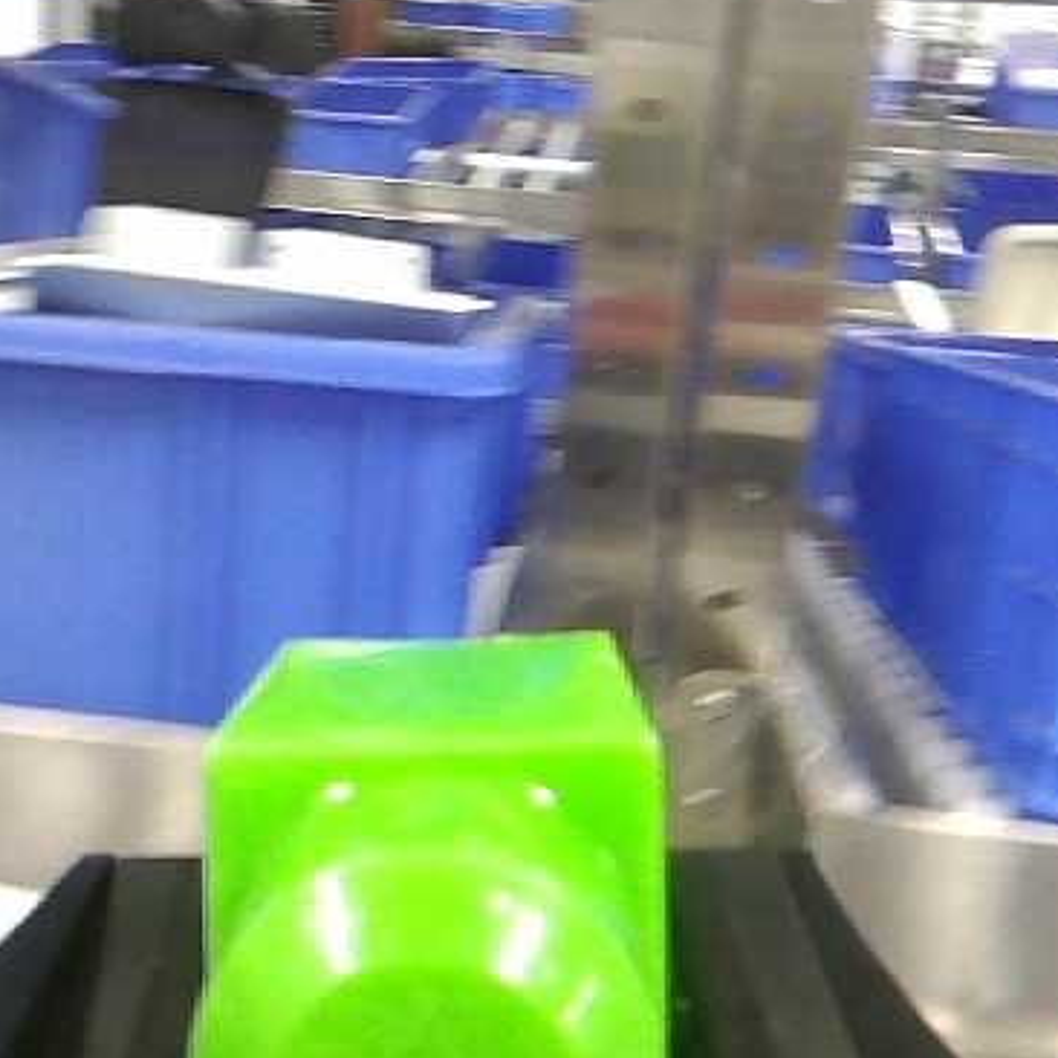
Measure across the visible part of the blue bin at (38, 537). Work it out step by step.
Physical size ≈ 15.2 cm
Endpoints: (32, 702), (48, 315)
Apparent size = sqrt((48 - 32)^2 + (702 - 315)^2) = 387 px
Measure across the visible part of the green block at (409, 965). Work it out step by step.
Physical size ≈ 2.9 cm
Endpoints: (209, 965), (663, 965)
Apparent size = 663 - 209 = 454 px
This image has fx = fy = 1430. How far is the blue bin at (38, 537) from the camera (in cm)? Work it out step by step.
Distance = focal length * physical size / apparent size = 1430 * 15.2 / 387 = 56.2 cm
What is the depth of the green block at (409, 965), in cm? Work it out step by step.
Distance = focal length * physical size / apparent size = 1430 * 2.9 / 454 = 9.1 cm
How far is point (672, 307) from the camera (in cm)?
57.2
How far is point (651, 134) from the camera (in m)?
0.557
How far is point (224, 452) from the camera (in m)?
0.521
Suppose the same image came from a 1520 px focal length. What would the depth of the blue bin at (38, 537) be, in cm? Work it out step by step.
Distance = focal length * physical size / apparent size = 1520 * 15.2 / 387 = 59.7 cm
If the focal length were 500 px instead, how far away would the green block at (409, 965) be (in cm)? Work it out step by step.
Distance = focal length * physical size / apparent size = 500 * 2.9 / 454 = 3.2 cm
